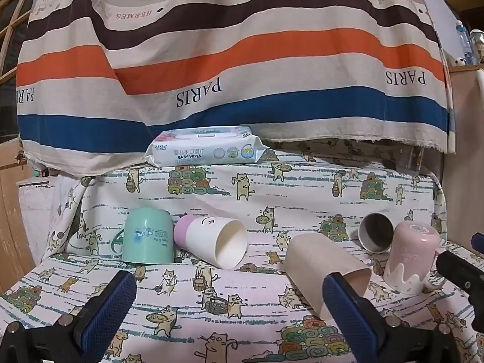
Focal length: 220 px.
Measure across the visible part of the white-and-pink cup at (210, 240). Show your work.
Real size ≈ 12.4 cm
Edges: (173, 235), (247, 246)
Size in the image = √((247 − 173)² + (246 − 235)²) = 75 px
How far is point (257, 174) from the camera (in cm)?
39.0
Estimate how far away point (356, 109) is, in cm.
34.9
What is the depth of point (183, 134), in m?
0.40
